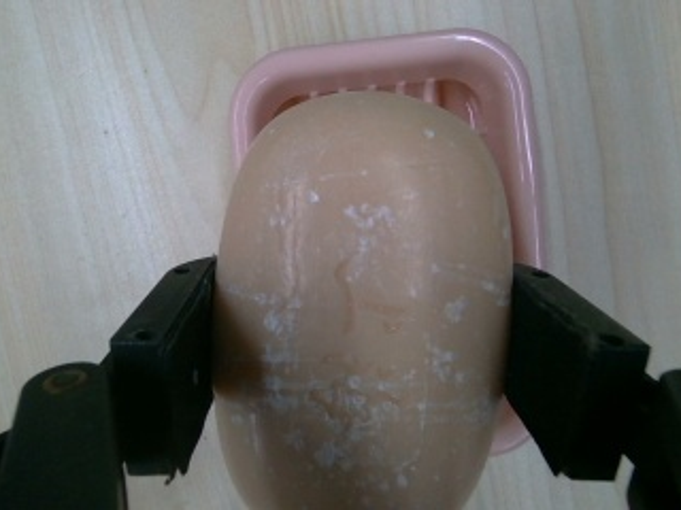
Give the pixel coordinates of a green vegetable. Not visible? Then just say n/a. n/a
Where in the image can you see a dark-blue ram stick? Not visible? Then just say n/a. n/a
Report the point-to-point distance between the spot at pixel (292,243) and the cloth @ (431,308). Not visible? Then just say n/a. n/a
